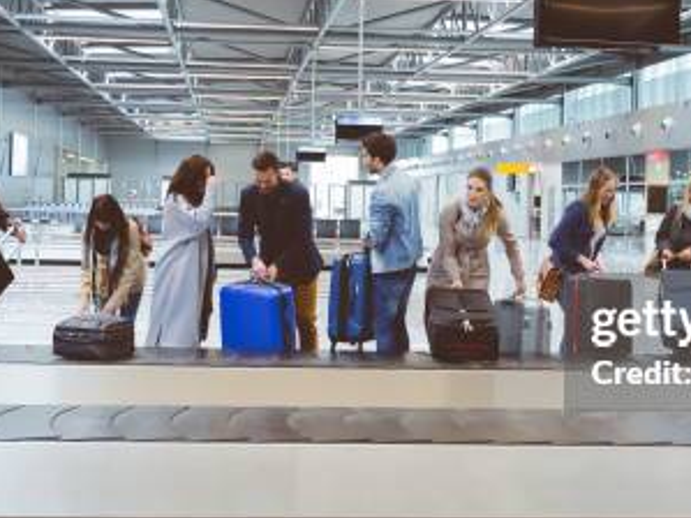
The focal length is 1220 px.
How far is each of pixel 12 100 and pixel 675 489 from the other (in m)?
40.7

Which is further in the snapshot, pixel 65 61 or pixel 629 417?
pixel 65 61

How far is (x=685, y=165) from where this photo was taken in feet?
89.7

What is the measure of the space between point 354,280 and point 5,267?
224 centimetres

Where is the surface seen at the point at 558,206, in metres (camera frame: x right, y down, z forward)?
(6.40, -1.56, 36.44)

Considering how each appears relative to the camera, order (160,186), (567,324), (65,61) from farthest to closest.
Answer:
1. (160,186)
2. (65,61)
3. (567,324)

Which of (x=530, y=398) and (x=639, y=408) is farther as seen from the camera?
(x=530, y=398)

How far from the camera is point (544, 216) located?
33920 millimetres

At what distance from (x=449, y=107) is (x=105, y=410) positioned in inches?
1675

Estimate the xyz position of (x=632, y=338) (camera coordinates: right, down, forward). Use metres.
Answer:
(1.39, 0.39, 5.89)

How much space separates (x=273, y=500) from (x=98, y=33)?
81.4 feet

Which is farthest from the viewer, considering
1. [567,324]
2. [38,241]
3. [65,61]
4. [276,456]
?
[65,61]

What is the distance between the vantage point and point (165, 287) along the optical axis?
7.93 meters

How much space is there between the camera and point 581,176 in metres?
34.9

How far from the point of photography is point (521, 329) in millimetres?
8322

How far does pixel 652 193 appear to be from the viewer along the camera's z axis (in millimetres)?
27773

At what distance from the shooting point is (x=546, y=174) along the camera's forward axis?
1482 inches

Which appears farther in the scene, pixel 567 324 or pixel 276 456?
pixel 567 324

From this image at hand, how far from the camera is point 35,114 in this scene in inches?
1898

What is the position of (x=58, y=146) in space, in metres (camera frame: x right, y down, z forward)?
(-12.66, -5.00, 55.12)

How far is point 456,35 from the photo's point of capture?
28.1 metres

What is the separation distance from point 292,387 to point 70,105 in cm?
4897

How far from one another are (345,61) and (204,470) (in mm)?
30702
